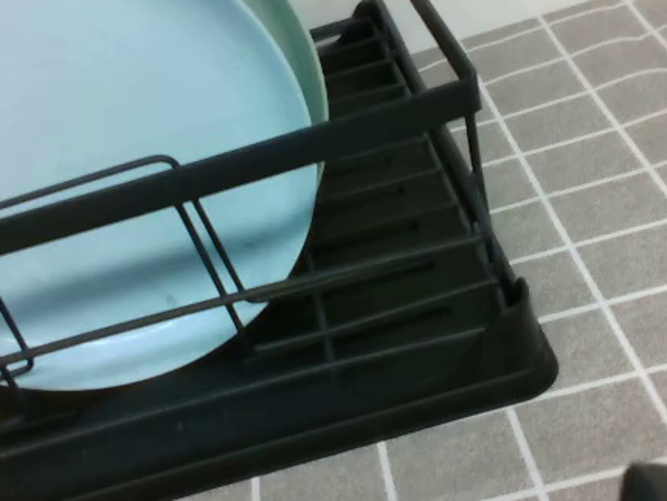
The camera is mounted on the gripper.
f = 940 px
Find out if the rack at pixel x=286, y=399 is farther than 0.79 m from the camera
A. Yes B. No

B. No

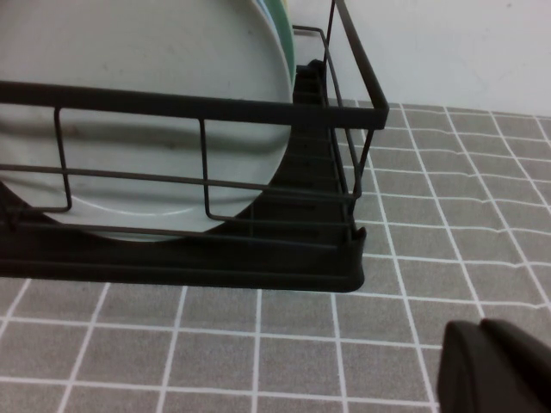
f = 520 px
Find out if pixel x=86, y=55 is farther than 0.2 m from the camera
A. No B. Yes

B. Yes

